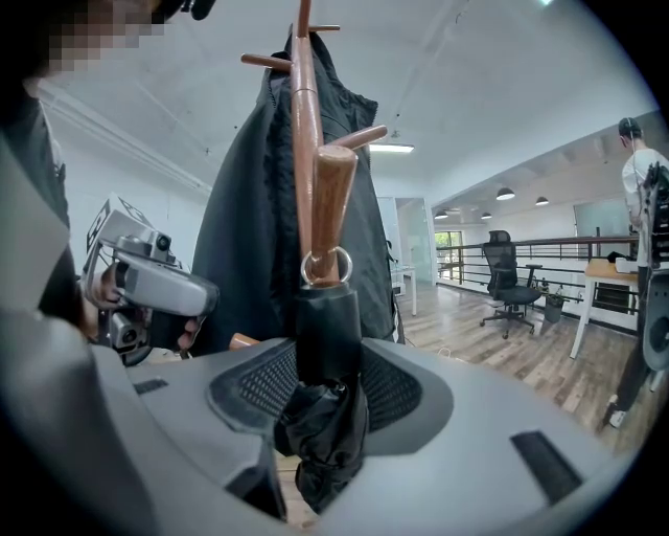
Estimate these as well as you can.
what depth is the spot at pixel (429, 131) at
In feet, please. Digits only.
Answer:
8.0
From where the camera stands, is the spot at pixel (436, 315) or the spot at pixel (207, 258) closer?
Answer:
spot at pixel (207, 258)
Depth reading at the spot at pixel (406, 150) (feet)? Digits only.
Answer:
7.9
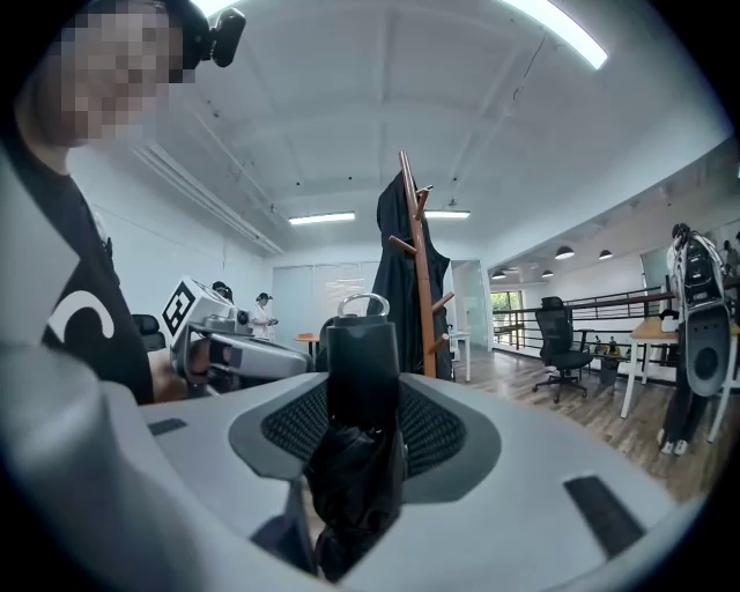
what depth is the umbrella located at (362, 405) at
In feet, please. Digits only.
Answer:
0.3
From where the camera stands, is the spot at pixel (431, 296) or the spot at pixel (439, 430) closer?
Answer:
spot at pixel (439, 430)
Depth reading at the spot at pixel (377, 251) (feet)? Digits only.
Answer:
13.5
